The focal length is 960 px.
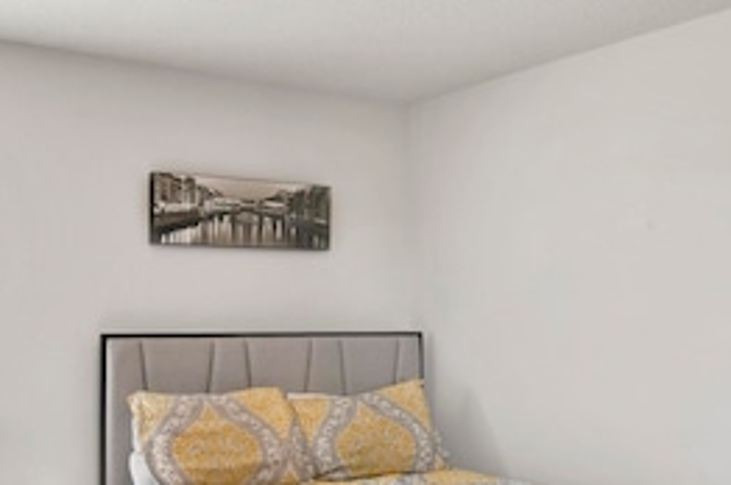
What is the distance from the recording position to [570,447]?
13.0 feet

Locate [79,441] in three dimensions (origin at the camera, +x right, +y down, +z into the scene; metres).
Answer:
(-1.17, 0.81, 3.78)

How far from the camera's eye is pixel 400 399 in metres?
4.19

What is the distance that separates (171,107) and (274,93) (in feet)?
1.80

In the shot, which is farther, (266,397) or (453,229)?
(453,229)

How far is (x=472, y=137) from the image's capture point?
457 centimetres

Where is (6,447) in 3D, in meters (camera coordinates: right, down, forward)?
(-1.40, 0.80, 3.61)

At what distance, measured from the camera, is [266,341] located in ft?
13.9

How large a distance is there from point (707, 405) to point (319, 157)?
2.11m

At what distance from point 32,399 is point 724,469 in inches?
103

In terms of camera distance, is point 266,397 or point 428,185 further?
point 428,185

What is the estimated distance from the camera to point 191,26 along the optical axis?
361 centimetres

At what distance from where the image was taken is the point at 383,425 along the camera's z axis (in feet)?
13.2

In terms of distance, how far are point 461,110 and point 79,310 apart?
202 centimetres

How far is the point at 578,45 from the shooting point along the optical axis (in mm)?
3977

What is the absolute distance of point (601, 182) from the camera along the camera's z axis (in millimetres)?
3958

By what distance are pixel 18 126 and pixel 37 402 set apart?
1.10 meters

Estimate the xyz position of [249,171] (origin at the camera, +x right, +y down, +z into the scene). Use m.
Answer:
(-0.54, -0.32, 4.40)

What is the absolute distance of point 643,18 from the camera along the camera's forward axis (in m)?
3.64

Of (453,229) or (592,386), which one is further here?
(453,229)

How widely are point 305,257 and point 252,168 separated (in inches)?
19.4
